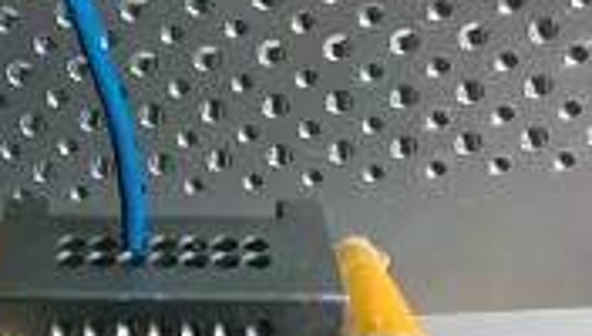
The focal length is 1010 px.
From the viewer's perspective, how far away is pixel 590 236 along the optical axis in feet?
1.20

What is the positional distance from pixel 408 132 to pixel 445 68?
2.5 centimetres

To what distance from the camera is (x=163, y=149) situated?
33.2 centimetres

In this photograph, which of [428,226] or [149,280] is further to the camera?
[428,226]

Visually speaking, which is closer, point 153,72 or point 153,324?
point 153,324

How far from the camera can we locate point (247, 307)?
11.5cm

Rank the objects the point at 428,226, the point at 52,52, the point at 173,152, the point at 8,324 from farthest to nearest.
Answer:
1. the point at 428,226
2. the point at 173,152
3. the point at 52,52
4. the point at 8,324

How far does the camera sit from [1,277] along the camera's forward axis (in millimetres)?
113

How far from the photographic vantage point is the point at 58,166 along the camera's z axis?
0.34 metres

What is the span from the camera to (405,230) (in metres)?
0.36

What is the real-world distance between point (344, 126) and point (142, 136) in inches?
2.58

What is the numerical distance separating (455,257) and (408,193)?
3.4 cm

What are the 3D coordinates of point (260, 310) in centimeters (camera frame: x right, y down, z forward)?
(-0.4, 1.6, 11.6)

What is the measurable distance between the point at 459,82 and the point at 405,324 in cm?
21.0

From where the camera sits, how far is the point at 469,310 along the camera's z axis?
1.256ft

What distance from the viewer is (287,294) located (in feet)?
0.38

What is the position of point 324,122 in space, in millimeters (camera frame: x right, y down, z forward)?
(9, -15, 329)

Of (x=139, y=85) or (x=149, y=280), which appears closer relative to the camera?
(x=149, y=280)

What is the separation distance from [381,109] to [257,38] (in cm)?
4.7

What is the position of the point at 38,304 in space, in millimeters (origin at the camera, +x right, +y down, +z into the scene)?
(-29, 15, 111)

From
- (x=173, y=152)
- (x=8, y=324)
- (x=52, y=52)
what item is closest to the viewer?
(x=8, y=324)

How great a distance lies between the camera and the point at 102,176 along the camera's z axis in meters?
0.34
